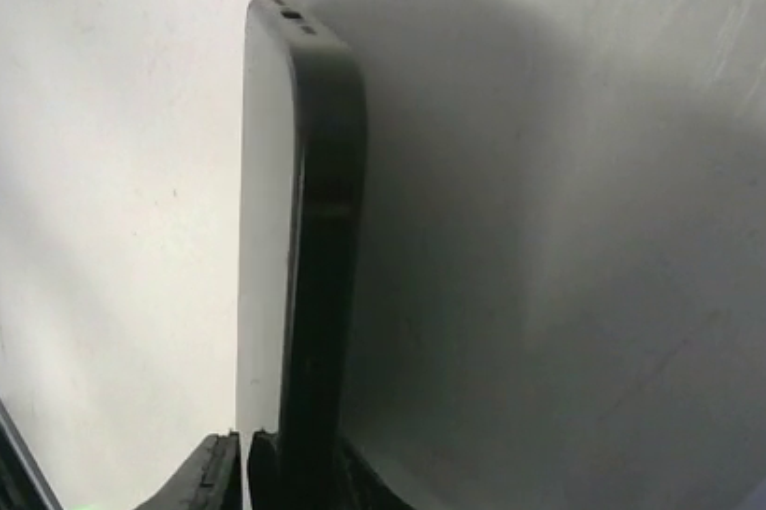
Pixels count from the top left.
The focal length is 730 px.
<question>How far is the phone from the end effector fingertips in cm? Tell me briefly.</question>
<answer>The Euclidean distance from the gripper fingertips to the phone is 8.3 centimeters.</answer>
